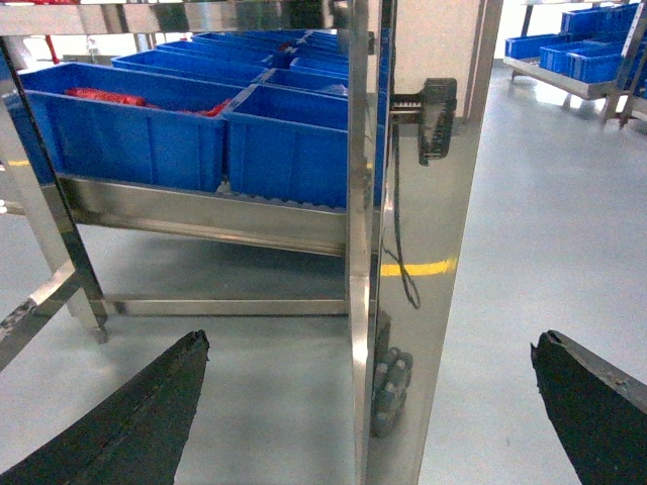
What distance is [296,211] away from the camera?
854mm

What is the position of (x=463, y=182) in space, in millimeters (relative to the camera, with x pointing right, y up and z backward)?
(59, 31, -180)

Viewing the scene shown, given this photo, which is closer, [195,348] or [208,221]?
[195,348]

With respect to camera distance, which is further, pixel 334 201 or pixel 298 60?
pixel 298 60

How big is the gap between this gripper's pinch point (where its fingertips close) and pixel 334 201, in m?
0.82

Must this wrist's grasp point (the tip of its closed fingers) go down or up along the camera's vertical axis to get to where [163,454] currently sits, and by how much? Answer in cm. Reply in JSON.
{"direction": "down", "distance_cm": 1.9}

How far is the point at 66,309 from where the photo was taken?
1.00 meters

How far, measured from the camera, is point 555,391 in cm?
9.0

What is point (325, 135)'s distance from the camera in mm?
822

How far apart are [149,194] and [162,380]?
83.6 cm

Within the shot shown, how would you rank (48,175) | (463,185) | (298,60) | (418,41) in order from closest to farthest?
(418,41) → (463,185) → (48,175) → (298,60)

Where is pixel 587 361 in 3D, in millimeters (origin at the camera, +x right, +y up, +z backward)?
(53, -23, -83)

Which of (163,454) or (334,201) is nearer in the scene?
(163,454)

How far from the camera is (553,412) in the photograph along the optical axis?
92 mm

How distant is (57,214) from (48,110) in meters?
0.22

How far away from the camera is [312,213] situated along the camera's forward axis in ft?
2.81

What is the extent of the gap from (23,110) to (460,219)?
77.7 centimetres

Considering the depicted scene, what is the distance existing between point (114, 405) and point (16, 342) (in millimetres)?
754

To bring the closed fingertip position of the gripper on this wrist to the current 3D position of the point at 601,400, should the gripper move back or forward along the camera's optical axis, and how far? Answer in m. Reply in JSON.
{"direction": "back", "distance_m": 0.025}

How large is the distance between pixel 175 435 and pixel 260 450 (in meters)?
0.68

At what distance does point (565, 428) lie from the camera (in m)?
0.09

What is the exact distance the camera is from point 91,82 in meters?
1.07

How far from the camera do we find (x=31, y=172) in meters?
0.69

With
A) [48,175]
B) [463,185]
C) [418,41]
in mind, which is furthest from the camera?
[48,175]

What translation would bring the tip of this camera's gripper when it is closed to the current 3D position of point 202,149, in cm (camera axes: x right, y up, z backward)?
(-27.1, 23.3, -72.9)

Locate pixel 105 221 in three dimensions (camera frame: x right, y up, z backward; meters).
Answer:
(-0.485, 0.064, -0.872)
